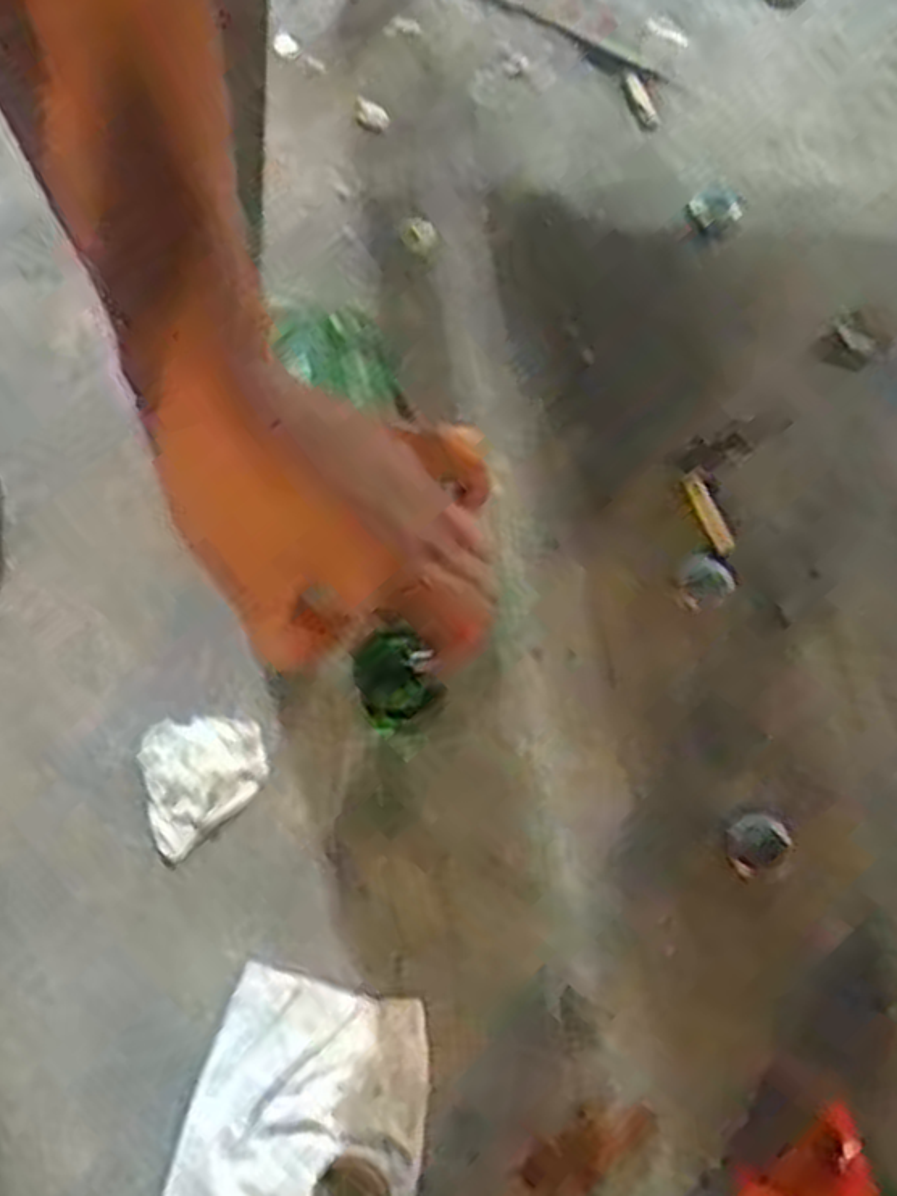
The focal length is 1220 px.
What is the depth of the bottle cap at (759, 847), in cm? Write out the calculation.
Endpoints: (724, 844), (793, 844)
True size ≈ 2.8 cm
Apparent size = 793 - 724 = 69 px
Depth = focal length × true size / apparent size = 1220 × 2.8 / 69 = 49.5 cm
